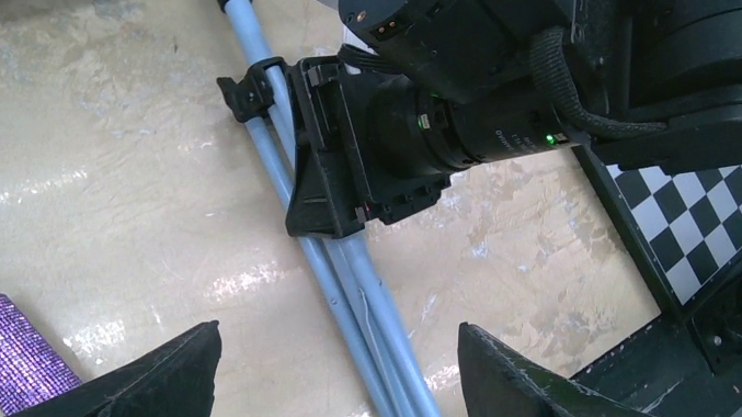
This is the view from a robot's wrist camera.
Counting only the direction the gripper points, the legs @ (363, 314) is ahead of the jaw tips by 4.2 inches.
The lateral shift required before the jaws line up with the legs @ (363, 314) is 0.3 inches to the right.
